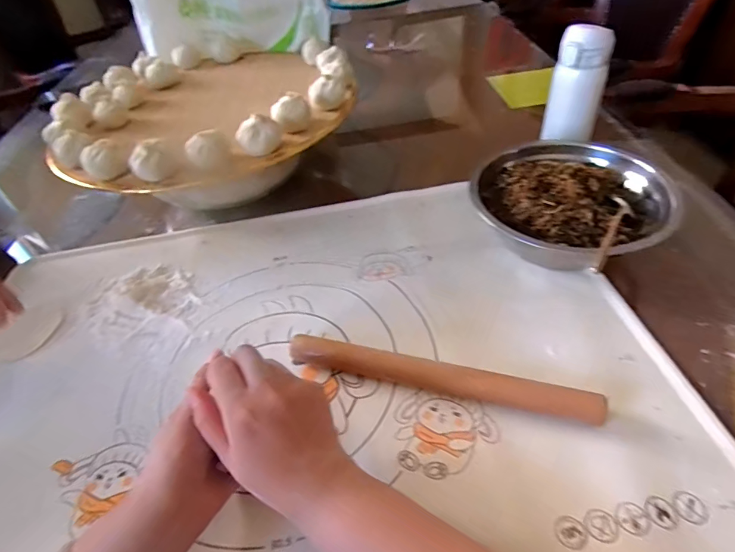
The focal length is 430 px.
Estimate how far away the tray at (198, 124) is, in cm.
56.8
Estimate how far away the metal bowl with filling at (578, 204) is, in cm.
48.8
